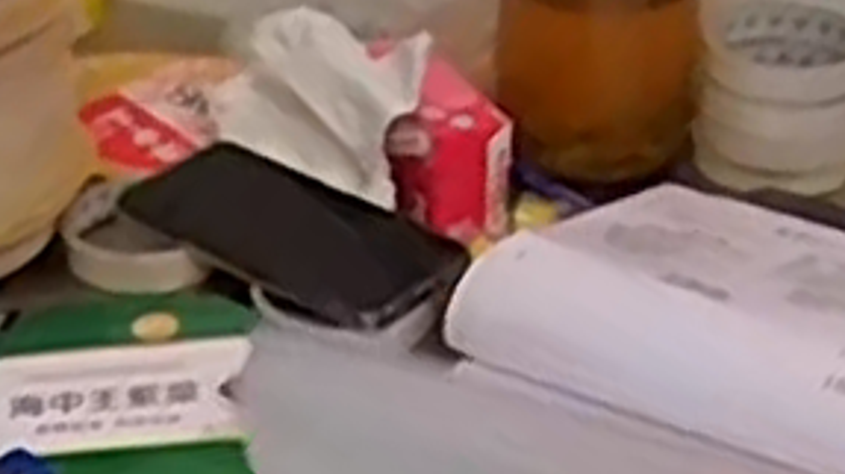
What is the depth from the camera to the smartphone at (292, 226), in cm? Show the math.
Opposite edges: (143, 179), (435, 300)
Physical size across the view ≈ 14.8 cm
Size in the image = √((435 - 143)² + (300 - 179)²) = 316 px
Focal length ≈ 1800 px
Depth = focal length · physical size / size in the image = 1800 · 14.8 / 316 = 84.3 cm
